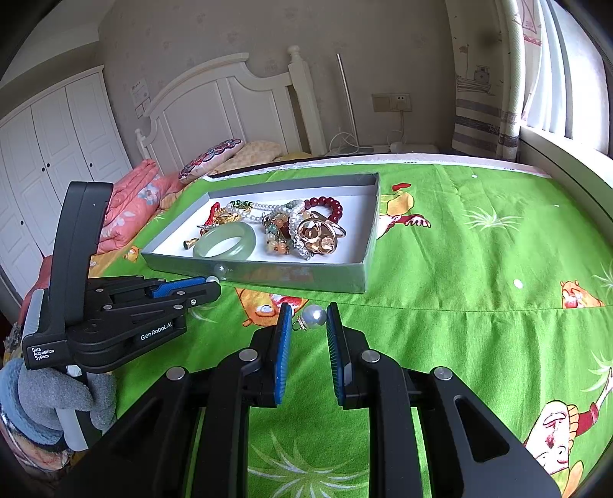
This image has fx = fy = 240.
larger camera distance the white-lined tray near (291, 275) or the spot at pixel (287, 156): The spot at pixel (287, 156).
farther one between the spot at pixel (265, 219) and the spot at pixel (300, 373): The spot at pixel (265, 219).
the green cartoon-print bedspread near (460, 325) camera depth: 5.2 inches.
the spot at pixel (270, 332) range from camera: 3.7 inches.
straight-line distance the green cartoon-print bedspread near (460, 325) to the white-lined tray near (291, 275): 5.2 inches.
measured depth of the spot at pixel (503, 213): 8.2 inches.
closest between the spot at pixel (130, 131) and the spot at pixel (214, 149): The spot at pixel (214, 149).
